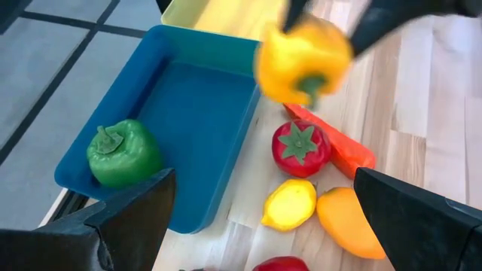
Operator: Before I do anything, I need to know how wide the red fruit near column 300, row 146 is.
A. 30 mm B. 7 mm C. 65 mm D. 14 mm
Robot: C
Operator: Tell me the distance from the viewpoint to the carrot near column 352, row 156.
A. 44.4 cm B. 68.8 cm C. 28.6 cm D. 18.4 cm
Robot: C
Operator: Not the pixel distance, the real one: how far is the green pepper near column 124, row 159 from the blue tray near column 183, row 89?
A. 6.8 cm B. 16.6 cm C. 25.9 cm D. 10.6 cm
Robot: B
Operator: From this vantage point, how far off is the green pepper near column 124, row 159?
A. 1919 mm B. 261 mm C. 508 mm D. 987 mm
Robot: B
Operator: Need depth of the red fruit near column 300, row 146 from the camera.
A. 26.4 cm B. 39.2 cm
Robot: A
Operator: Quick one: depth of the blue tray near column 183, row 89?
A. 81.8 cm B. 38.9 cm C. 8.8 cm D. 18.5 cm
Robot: B
